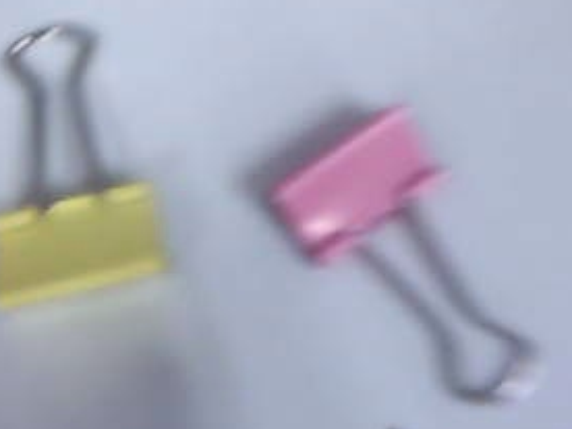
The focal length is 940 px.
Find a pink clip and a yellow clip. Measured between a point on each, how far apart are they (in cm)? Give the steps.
Pink clip: pixel (376, 173), depth ~ 15.0 cm
Yellow clip: pixel (86, 241), depth ~ 14.4 cm
Difference across the image ~ 4.6 cm
Depth difference = 15.0 - 14.4 = 0.6 cm
Straight-line distance = sqrt(difference across the image**2 + depth difference**2) = sqrt(4.6**2 + 0.6**2) = 4.6 cm
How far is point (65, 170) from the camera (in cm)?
15.2
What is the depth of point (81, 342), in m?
0.144
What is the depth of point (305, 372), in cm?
14.3
